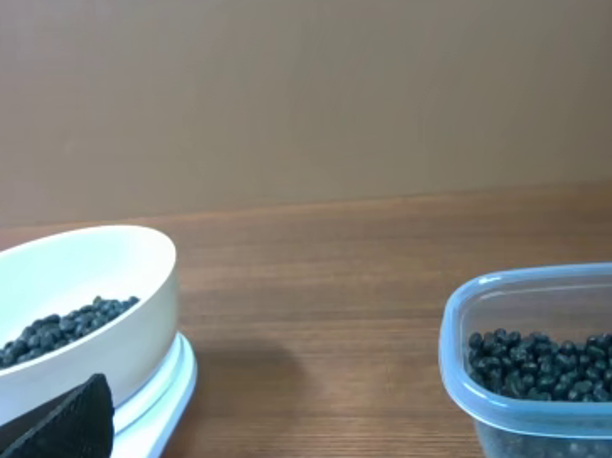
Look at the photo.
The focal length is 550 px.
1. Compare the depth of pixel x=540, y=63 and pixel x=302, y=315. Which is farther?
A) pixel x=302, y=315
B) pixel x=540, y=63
B)
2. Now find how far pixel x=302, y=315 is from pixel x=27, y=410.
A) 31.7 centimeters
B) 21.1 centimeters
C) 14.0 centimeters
B)
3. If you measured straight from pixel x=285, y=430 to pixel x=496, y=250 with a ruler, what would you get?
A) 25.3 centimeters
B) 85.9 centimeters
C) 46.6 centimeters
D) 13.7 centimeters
A)
